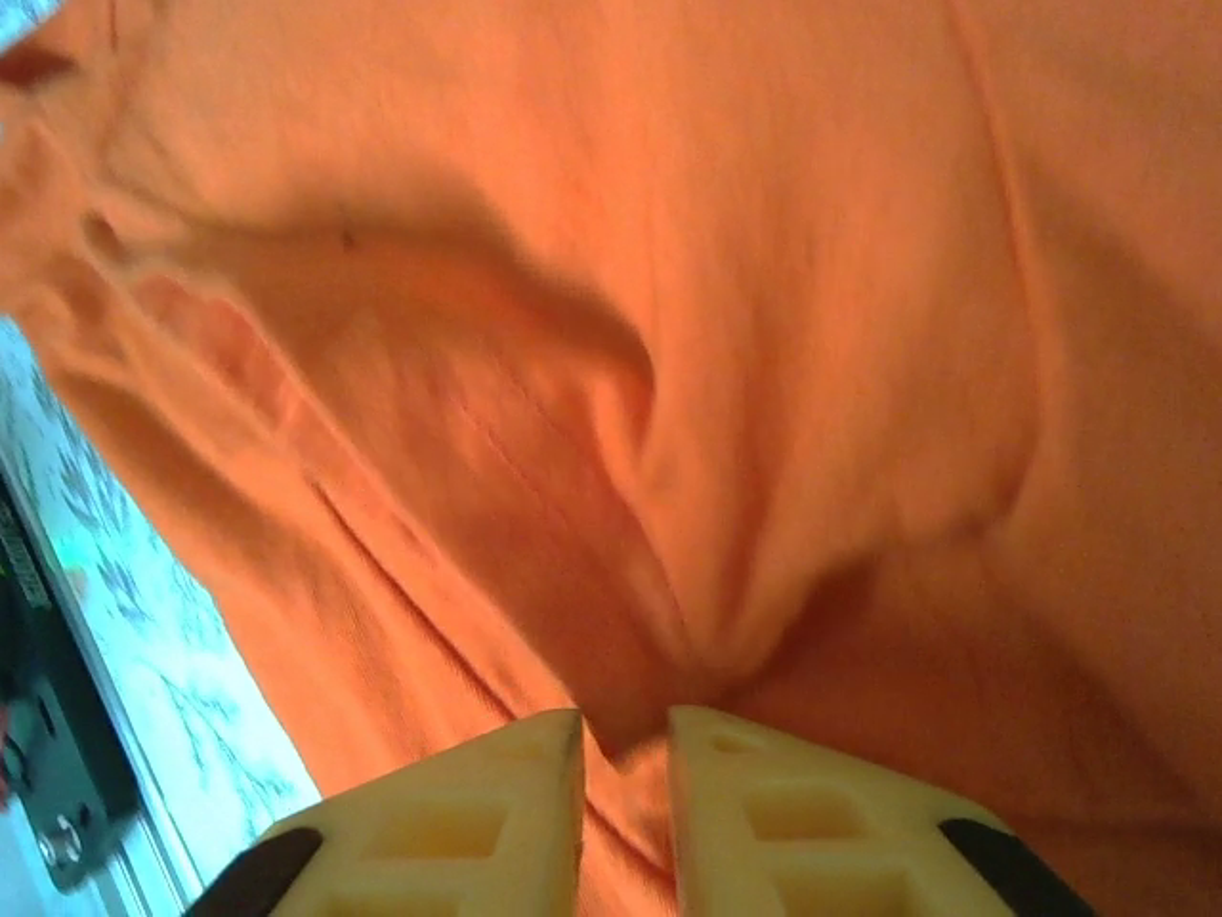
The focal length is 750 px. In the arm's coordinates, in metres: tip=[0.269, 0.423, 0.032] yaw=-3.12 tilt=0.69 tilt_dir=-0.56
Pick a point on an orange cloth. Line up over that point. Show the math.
Orange cloth: at (617, 358)
Spot straight below the gripper: (638, 733)
Offset right in the image ≈ -0.005 m
Offset up in the image ≈ 0.048 m
Image right, in the arm's axes = (cos(yaw), sin(yaw)) = (cos(-3.12), sin(-3.12)) = (-1.000, -0.022)
Image up, in the arm's axes = (-sin(yaw), cos(yaw)) = (0.022, -1.000)
Move = offset right · image right + offset up · image up = -0.005 · (-1.000, -0.022) + 0.048 · (0.022, -1.000) = (0.006, -0.048) m
New position = tip + move = (0.269, 0.423) + (0.006, -0.048) = (0.275, 0.375) m
Distance to move = √(0.006² + (-0.048)²) = 0.048 m
Lined up before the move (within 0.02 m)? 0.048 ≥ 0.02, so no
